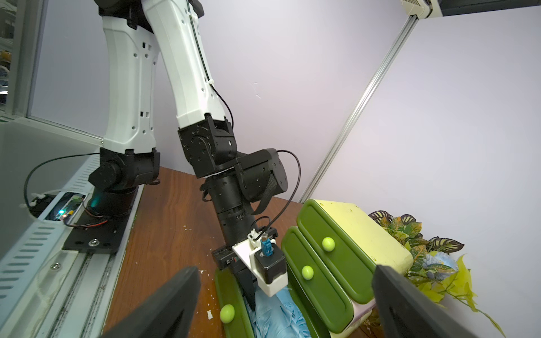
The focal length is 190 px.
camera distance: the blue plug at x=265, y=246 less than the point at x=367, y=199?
yes
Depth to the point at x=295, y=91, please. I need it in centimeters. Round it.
76
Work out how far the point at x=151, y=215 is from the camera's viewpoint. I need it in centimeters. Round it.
47
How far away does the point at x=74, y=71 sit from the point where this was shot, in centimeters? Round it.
51
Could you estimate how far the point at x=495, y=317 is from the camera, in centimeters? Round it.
44
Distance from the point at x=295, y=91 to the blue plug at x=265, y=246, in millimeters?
649
